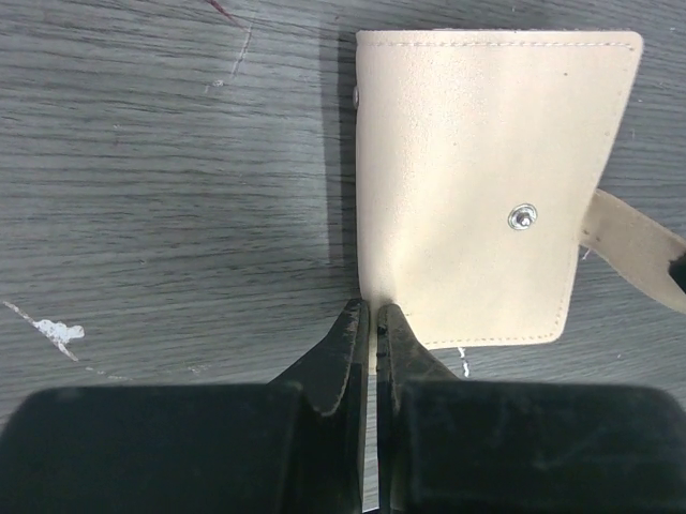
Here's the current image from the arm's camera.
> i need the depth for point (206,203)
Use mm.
130 mm.
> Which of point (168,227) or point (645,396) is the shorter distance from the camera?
Point (645,396).
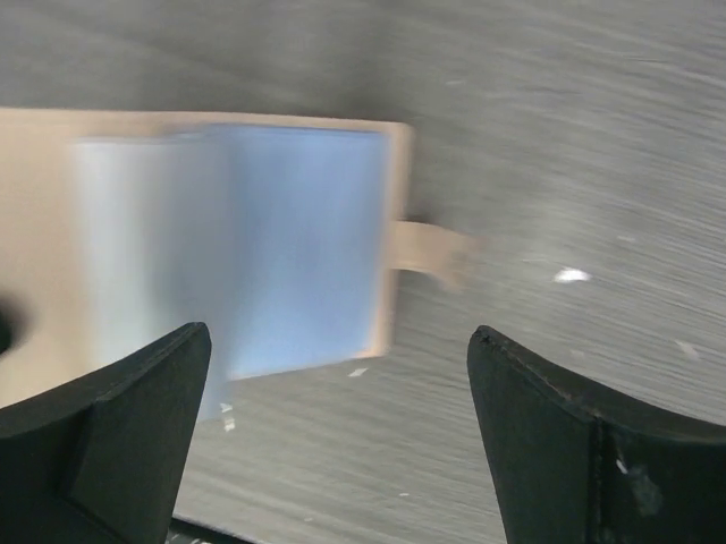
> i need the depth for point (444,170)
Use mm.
210 mm.
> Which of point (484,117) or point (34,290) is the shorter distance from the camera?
Point (34,290).
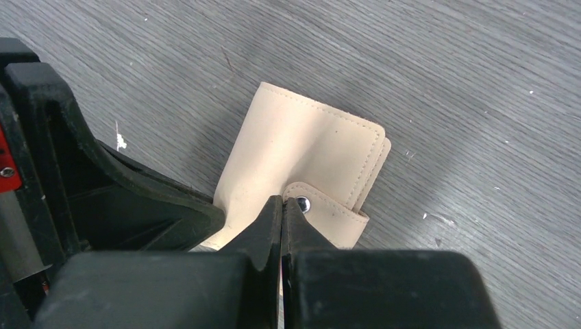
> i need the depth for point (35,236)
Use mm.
77 mm.
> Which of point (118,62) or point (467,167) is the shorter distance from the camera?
Point (467,167).
